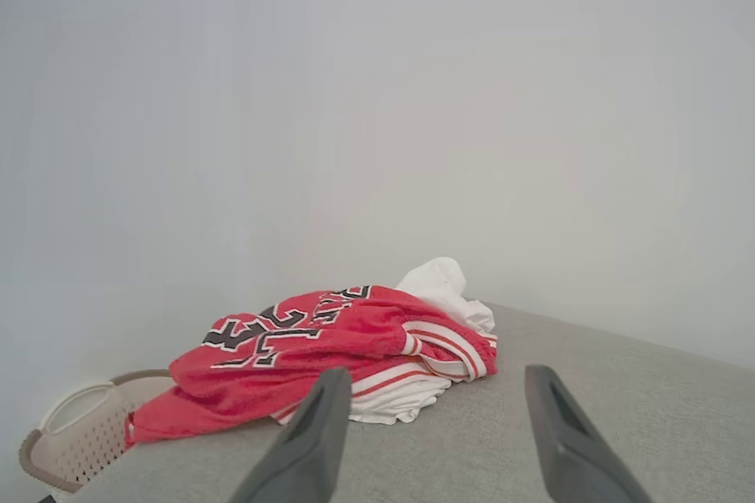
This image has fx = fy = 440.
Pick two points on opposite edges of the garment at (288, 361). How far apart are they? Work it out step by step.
Actual size ≈ 27.0 cm
Edges: (171, 371), (496, 344)
Apparent size = √((496 - 171)² + (371 - 344)²) = 326 px
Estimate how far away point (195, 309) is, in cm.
78.8
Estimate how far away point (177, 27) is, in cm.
63.2
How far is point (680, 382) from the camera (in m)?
0.407
